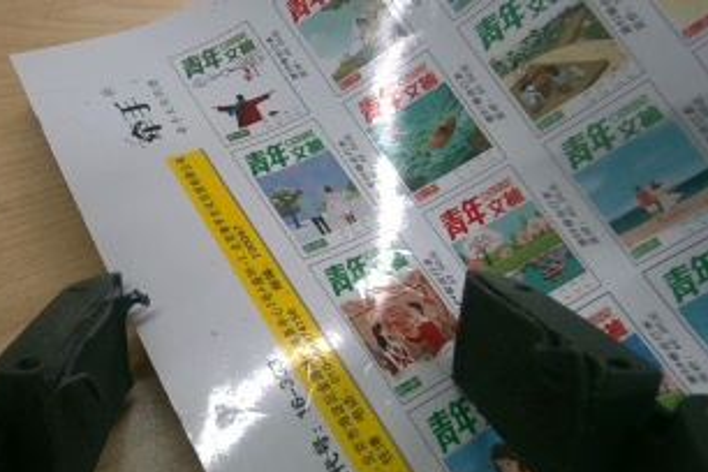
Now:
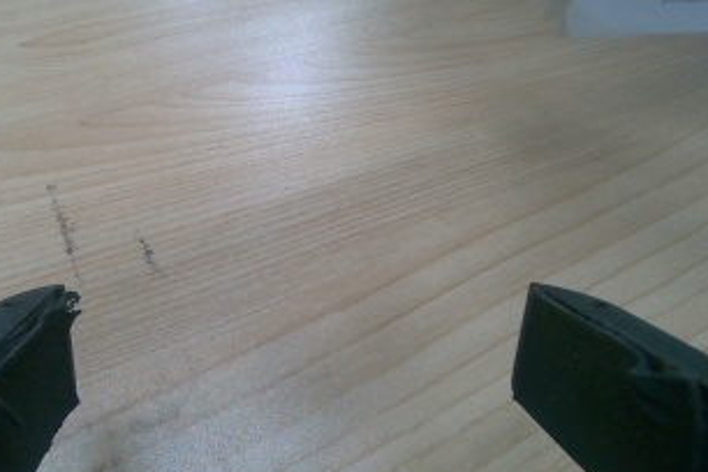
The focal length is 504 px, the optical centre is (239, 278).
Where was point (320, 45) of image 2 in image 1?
out of view
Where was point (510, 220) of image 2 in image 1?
hidden
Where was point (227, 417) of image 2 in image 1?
hidden
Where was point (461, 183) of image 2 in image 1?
hidden
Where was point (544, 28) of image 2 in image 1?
out of view
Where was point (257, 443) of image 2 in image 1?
hidden
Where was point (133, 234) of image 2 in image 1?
out of view
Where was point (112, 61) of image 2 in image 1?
out of view
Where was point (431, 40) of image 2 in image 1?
out of view
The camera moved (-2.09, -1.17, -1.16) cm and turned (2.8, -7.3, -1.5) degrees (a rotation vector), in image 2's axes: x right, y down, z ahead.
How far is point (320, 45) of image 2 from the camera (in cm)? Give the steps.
Same point in image 1: out of view, so can't triangulate
Estimated depth ≈ 21.6 cm
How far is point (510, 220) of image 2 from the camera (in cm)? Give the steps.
Same point in image 1: hidden, so can't triangulate
Estimated depth ≈ 16.8 cm
